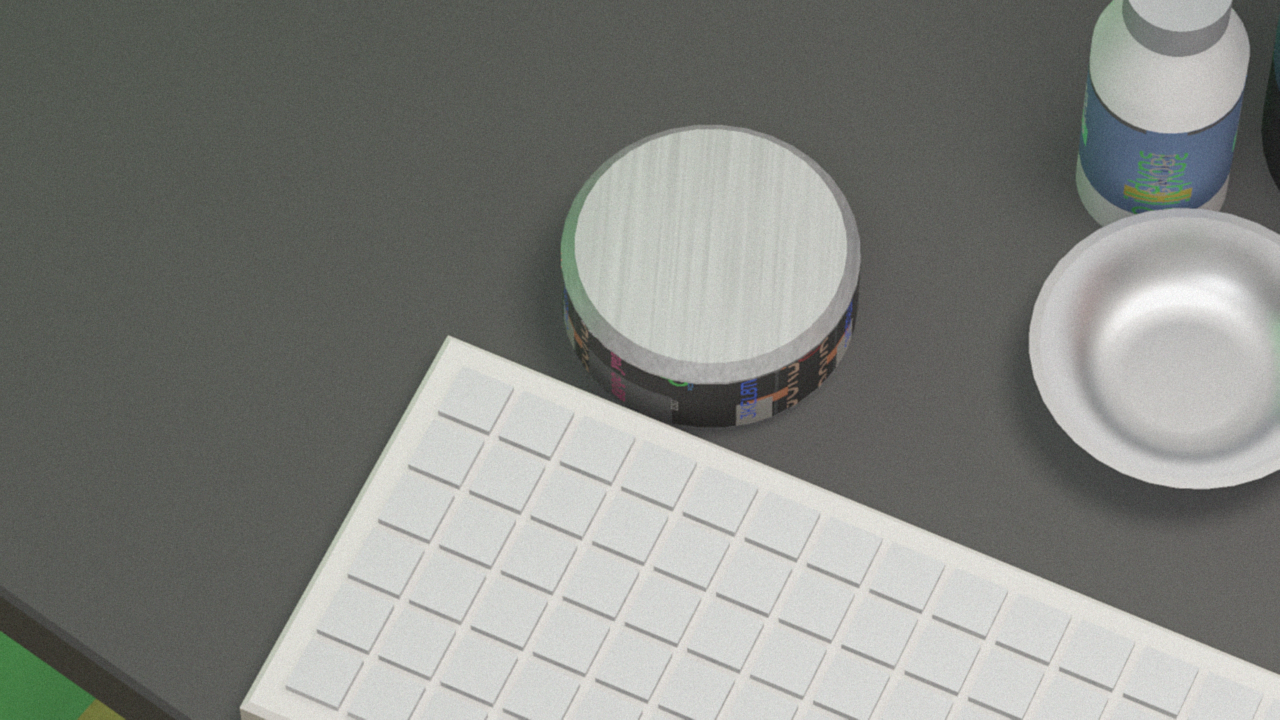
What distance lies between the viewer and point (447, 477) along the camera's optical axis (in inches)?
61.99

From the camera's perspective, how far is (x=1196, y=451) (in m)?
1.592

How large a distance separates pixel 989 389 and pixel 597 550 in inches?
5.00

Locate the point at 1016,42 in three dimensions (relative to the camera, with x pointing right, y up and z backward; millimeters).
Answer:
(111, 94, -1665)

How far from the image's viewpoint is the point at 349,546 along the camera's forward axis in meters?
1.567

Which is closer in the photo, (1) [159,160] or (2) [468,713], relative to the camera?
(2) [468,713]

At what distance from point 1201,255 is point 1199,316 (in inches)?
0.69

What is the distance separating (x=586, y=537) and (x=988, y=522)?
0.115 meters

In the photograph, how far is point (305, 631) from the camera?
1.554 m

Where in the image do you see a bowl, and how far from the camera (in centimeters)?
(1167, 347), 160.9 centimeters

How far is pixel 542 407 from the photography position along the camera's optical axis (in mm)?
1585

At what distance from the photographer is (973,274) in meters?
1.626

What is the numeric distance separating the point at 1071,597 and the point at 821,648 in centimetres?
7.2

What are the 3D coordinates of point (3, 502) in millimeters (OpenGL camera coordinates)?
(-180, -40, -1590)

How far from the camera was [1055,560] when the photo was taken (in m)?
1.580

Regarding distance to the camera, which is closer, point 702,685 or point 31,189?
point 702,685

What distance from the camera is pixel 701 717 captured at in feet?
5.044
